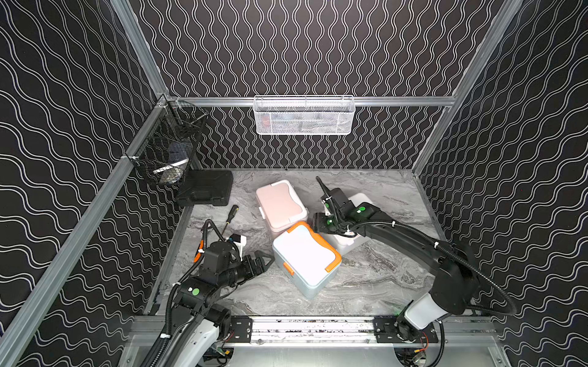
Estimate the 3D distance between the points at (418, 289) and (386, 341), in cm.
22.9
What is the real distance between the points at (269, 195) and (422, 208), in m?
0.726
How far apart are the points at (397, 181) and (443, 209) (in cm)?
25.0
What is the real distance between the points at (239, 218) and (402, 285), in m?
0.722
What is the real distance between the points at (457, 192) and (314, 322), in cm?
77.1
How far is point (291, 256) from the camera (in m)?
0.769
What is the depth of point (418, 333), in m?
0.641
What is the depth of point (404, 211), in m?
1.067
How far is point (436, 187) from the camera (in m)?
1.094
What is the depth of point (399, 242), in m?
0.513
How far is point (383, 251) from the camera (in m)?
0.943
